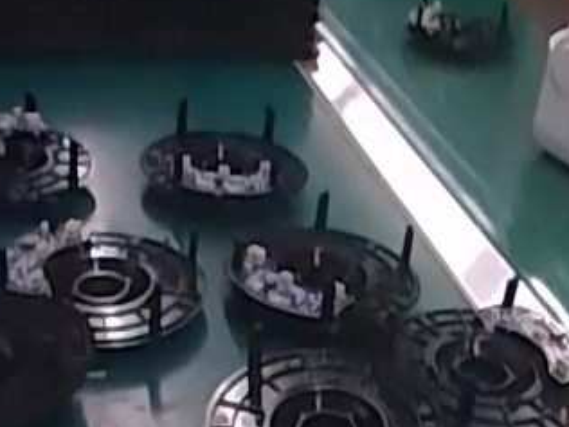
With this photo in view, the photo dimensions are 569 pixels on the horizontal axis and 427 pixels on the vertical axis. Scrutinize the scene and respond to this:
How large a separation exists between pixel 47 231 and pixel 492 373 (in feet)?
0.763

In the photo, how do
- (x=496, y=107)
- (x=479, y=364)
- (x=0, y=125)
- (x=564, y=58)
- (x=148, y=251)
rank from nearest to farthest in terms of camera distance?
(x=479, y=364) → (x=148, y=251) → (x=0, y=125) → (x=564, y=58) → (x=496, y=107)

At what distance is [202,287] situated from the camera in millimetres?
520

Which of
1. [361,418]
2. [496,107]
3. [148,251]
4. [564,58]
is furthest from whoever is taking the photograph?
[496,107]

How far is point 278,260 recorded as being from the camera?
1.840ft

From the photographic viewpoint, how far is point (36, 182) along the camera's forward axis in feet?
2.046

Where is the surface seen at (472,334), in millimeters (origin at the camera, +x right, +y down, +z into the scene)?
(94, 60, 513)

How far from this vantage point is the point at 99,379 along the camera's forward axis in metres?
0.481

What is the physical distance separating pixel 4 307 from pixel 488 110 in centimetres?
75.8

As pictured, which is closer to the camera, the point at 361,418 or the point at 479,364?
the point at 361,418

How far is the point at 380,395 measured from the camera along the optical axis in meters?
0.458

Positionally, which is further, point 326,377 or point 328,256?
point 328,256

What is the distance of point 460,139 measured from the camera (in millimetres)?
1120

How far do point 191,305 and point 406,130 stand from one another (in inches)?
12.66

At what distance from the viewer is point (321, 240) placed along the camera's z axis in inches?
22.94

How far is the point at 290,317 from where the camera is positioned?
512 millimetres

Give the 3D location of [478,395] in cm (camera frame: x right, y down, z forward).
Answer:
(8.8, 8.3, 46.7)

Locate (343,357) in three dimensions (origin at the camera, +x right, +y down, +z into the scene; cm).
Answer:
(2.7, 6.7, 48.0)

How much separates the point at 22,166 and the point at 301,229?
0.593 ft

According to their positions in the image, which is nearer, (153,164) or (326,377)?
(326,377)

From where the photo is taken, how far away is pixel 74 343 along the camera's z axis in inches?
17.91

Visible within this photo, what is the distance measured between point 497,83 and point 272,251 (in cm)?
63.7

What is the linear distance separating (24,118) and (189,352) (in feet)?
0.751
